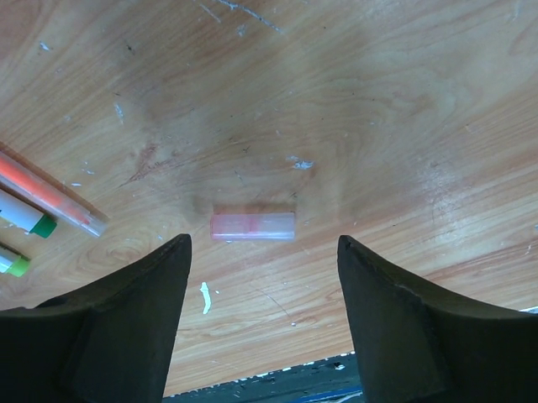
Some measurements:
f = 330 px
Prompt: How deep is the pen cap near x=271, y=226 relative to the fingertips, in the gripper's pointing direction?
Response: 0.2 inches

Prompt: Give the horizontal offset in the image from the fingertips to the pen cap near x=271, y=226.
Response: right: 0.3 inches

